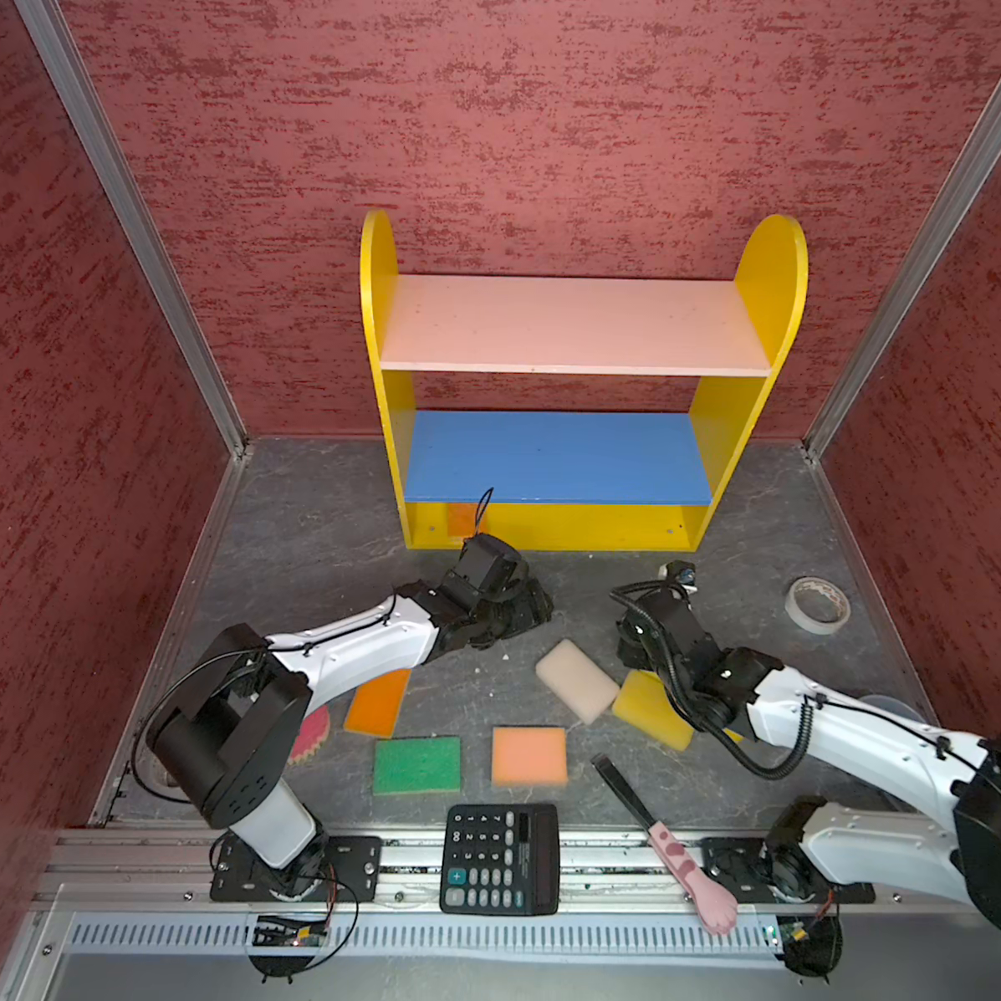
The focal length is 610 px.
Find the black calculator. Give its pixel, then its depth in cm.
(500, 859), 74.2 cm
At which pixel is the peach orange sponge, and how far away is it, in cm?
(518, 756), 82.0 cm
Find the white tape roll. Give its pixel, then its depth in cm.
(814, 605), 100.1 cm
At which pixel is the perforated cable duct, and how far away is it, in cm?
(89, 937), 70.8 cm
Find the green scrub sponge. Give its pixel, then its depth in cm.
(401, 764), 82.3 cm
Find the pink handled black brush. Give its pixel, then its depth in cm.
(720, 915), 70.1 cm
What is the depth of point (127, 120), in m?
0.823
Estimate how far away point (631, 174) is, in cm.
86.2
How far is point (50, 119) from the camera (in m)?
0.764
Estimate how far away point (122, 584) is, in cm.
90.0
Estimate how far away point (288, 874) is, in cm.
64.7
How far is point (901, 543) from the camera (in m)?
1.021
